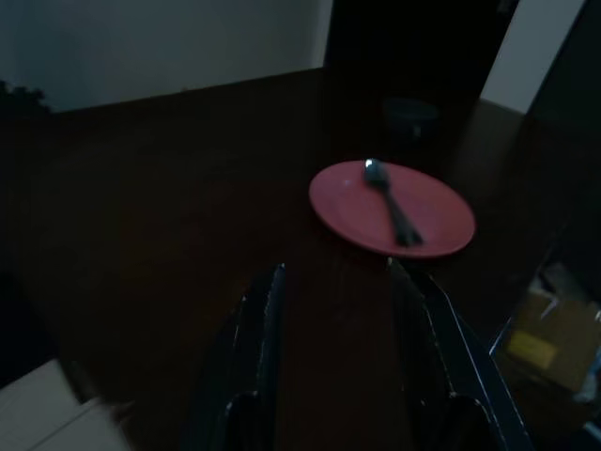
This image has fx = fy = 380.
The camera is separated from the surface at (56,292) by 34.5 centimeters.
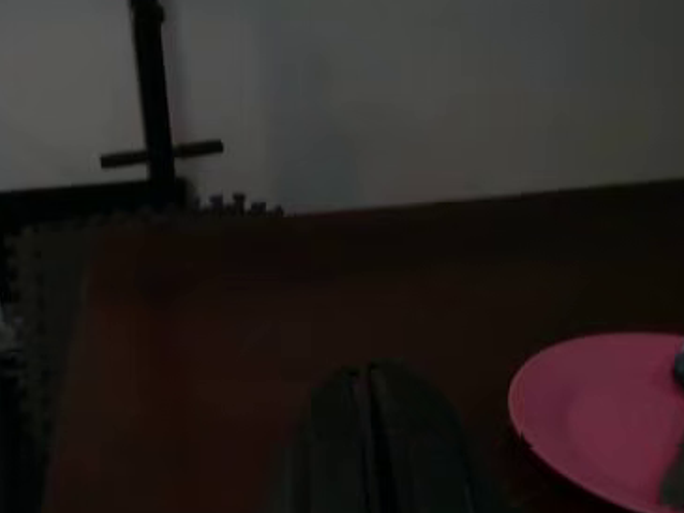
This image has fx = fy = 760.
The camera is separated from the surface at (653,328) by 55.8 centimeters.
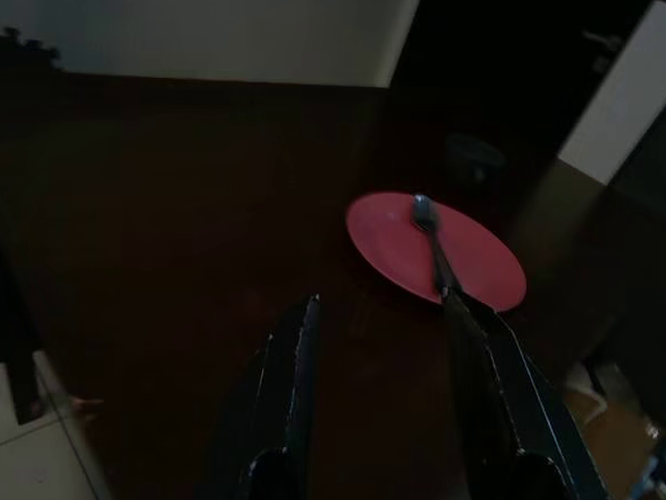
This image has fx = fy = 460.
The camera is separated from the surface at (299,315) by 9.7 centimeters.
